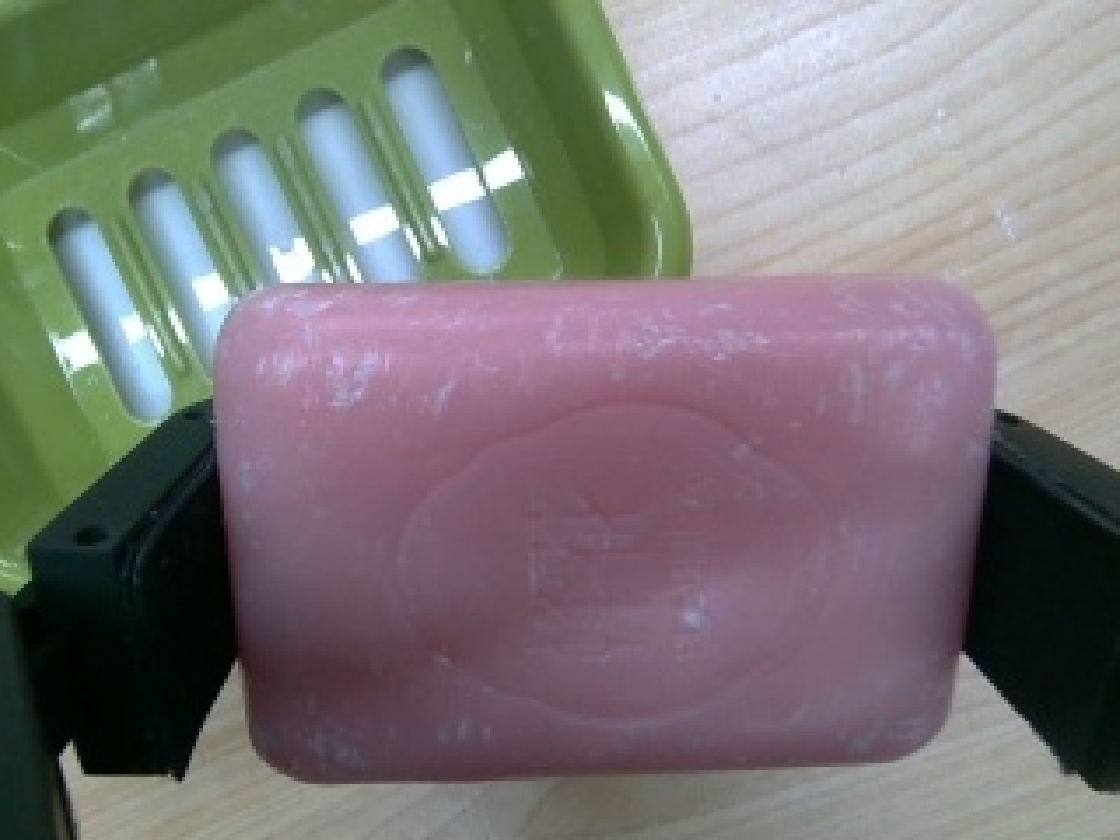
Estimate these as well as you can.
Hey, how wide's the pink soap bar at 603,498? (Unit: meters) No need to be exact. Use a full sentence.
The pink soap bar at 603,498 has a width of 0.05 meters.
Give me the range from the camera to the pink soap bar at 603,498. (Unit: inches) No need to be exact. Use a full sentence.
The pink soap bar at 603,498 lies at roughly 3 inches from the camera.
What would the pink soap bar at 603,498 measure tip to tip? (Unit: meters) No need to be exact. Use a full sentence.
The real-world length of the pink soap bar at 603,498 comes to approximately 0.07 meters.
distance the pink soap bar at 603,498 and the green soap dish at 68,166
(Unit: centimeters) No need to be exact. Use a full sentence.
Measured point to point, the pink soap bar at 603,498 and the green soap dish at 68,166 are 13 centimeters apart.
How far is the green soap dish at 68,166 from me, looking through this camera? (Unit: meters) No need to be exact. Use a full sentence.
The green soap dish at 68,166 lies at roughly 0.14 meters from the camera.
